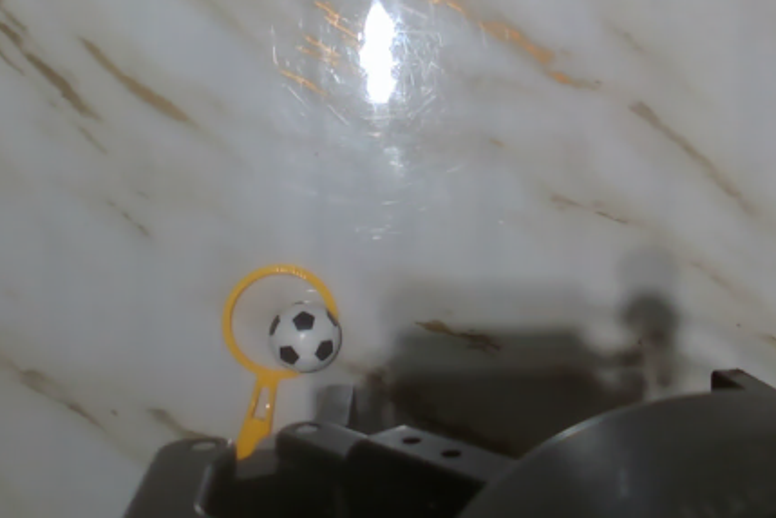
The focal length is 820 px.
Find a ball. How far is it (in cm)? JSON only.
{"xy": [304, 326], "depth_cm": 39.8}
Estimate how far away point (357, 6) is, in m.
0.42
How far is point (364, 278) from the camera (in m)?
0.43
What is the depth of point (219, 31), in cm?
42.4
